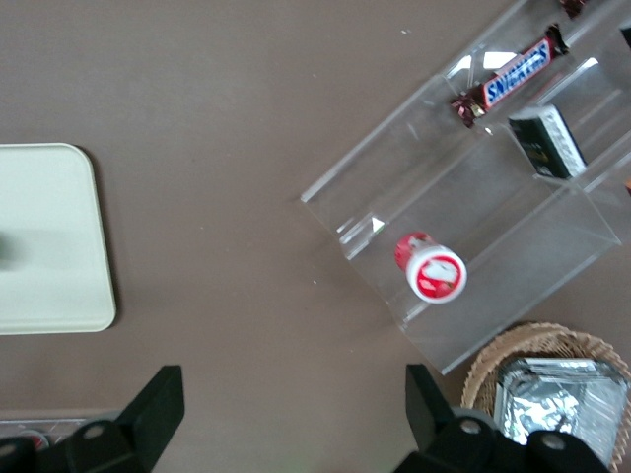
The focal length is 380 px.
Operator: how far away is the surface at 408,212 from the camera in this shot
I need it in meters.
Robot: 0.524
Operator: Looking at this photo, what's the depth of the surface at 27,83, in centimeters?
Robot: 47.4
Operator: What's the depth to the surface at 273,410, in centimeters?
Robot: 59.7
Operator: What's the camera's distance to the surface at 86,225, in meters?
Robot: 0.517
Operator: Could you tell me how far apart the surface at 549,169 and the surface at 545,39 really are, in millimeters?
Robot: 160
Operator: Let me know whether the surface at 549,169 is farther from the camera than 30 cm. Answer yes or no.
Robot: yes
